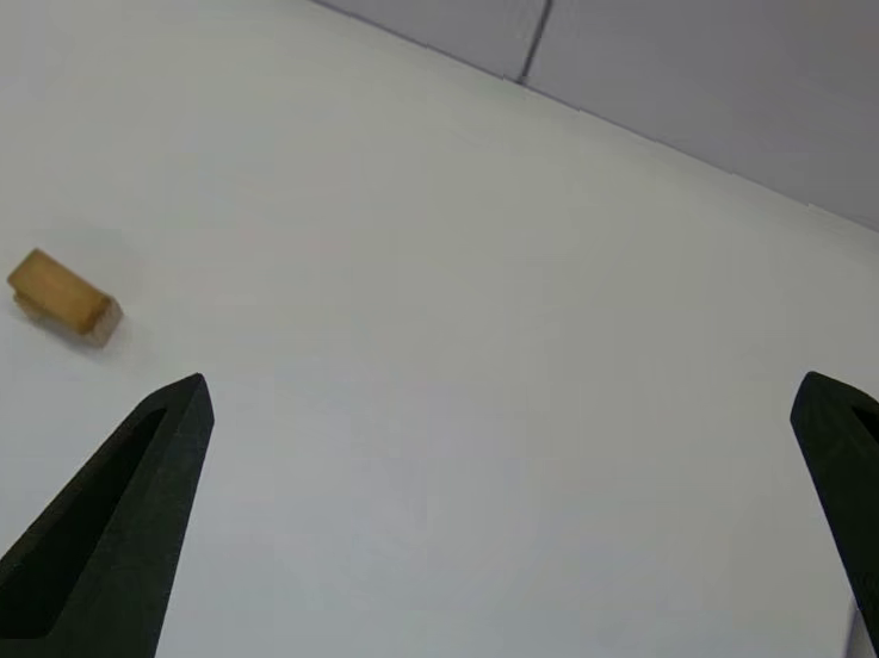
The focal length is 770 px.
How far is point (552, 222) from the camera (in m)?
0.66
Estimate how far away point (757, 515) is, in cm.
59.2
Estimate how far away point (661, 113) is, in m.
0.66
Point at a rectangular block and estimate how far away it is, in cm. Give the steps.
Location: (59, 296)
Edge pixels: (14, 269), (111, 333)
Apparent size = sqrt((111 - 14)**2 + (333 - 269)**2) = 116 px
Physical size ~ 7.7 cm
Distance = focal length * physical size / apparent size = 770 * 7.7 / 116 = 51.1 cm
